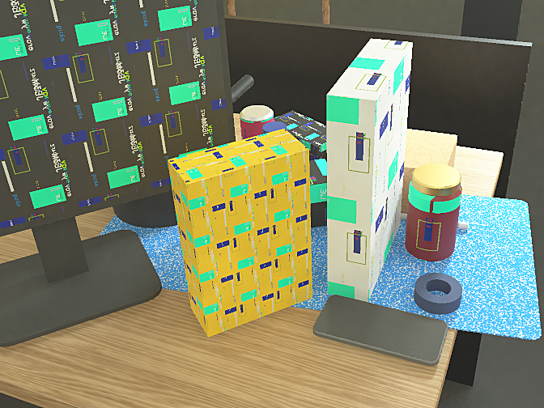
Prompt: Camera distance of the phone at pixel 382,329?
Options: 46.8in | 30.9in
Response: 30.9in

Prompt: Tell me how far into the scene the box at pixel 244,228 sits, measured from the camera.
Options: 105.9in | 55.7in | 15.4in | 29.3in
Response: 29.3in

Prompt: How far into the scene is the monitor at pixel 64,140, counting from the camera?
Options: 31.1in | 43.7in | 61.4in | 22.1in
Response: 31.1in

